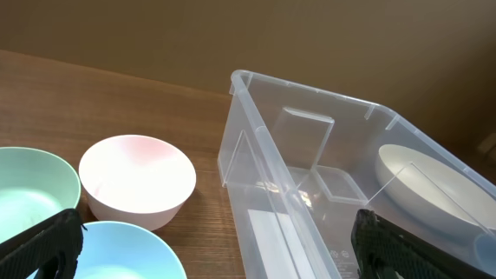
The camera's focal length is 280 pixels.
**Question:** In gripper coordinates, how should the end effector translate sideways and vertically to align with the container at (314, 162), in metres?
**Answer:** right: 0.160 metres, then down: 0.197 metres

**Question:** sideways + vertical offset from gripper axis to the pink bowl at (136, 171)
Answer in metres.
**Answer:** left: 0.101 metres, then down: 0.132 metres

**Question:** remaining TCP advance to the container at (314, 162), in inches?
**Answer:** 12.9 inches

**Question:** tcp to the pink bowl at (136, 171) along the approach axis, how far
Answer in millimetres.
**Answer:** 212 millimetres

